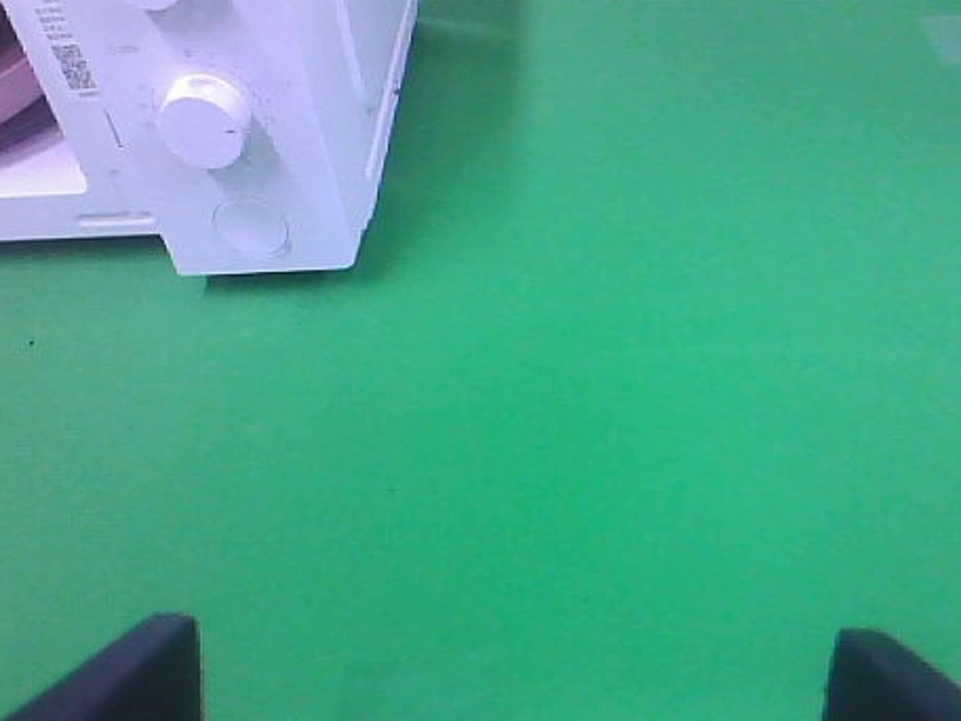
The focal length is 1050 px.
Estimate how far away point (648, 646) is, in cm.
39.9
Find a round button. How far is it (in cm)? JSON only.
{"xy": [205, 121], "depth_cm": 44.2}
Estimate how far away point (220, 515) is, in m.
0.454
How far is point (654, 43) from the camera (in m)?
0.664
